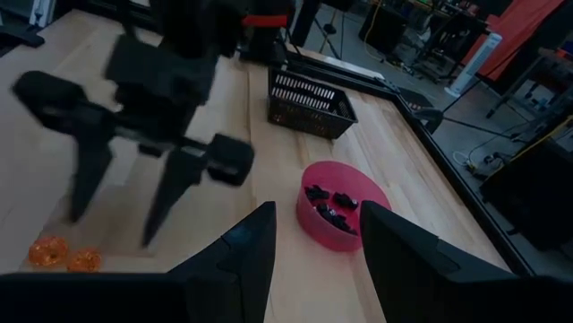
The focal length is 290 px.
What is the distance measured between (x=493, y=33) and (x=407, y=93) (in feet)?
4.60

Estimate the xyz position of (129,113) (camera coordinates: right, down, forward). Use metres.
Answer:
(-0.129, -0.039, 0.234)

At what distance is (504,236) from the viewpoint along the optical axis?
45.6 centimetres

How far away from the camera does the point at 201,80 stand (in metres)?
0.22

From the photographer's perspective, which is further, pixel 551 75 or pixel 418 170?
pixel 551 75

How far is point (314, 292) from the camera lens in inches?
11.62

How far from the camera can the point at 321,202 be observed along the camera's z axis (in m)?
0.38

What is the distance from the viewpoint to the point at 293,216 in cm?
35.8

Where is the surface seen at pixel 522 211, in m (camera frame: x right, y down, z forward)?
(1.616, 0.340, 2.007)

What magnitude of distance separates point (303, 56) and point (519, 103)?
4078 mm

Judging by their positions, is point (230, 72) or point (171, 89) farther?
point (230, 72)

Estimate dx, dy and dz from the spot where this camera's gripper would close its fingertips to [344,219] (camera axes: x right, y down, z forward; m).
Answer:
(0.058, 0.053, 0.258)

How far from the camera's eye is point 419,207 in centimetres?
46.5

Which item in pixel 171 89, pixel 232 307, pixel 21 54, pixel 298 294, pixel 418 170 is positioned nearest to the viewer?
pixel 232 307

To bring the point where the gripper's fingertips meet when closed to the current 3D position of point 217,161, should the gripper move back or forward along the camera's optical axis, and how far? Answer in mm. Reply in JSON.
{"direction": "forward", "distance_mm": 145}

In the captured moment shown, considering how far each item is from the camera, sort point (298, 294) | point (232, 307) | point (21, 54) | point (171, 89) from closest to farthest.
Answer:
point (232, 307)
point (171, 89)
point (298, 294)
point (21, 54)

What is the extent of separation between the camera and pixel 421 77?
3959 mm

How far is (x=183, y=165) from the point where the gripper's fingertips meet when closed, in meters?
0.17

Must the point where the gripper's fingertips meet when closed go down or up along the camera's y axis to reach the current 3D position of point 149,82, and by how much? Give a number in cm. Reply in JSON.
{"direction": "up", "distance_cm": 7.3}

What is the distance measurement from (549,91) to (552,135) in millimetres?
1654

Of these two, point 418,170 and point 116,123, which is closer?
point 116,123

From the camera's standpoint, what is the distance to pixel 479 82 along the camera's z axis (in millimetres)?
4458

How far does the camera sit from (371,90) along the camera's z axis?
748mm

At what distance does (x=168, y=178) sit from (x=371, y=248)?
0.637ft

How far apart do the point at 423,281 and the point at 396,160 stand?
0.52 meters

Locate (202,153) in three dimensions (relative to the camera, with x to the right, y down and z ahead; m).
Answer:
(-0.076, -0.007, 0.258)

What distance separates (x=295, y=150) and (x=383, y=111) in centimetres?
33.9
